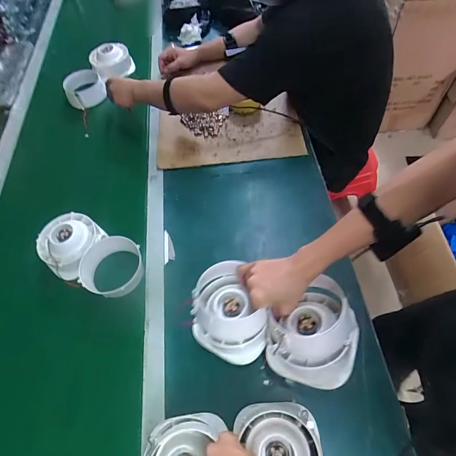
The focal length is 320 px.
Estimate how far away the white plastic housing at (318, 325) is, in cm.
50.4
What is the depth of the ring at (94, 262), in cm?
68.3
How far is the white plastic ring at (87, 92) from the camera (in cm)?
100.6
